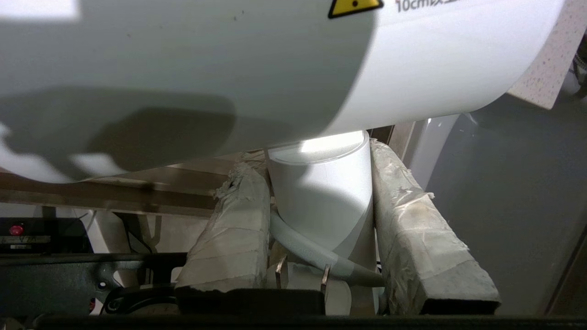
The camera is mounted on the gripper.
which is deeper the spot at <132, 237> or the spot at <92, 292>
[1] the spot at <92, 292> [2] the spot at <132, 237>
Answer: [2] the spot at <132, 237>
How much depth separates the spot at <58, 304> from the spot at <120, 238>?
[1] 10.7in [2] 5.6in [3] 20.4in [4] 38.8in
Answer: [3] 20.4in
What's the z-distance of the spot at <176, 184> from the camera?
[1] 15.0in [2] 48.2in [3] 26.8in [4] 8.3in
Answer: [3] 26.8in
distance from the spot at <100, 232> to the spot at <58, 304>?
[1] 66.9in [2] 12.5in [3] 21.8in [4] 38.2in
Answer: [3] 21.8in
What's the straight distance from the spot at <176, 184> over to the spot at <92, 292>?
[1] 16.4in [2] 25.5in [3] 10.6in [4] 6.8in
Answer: [1] 16.4in
